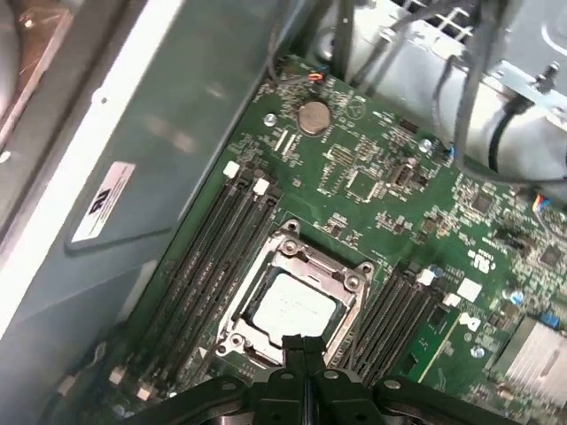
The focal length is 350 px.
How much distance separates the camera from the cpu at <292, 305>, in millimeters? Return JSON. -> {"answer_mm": 226}
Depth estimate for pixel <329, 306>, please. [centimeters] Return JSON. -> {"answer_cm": 22.6}
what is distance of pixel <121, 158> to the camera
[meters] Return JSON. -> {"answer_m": 0.115}
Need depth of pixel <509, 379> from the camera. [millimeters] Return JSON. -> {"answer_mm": 225}
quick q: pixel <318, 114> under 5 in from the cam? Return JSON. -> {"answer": false}
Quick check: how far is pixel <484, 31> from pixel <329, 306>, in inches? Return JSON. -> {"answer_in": 6.6}
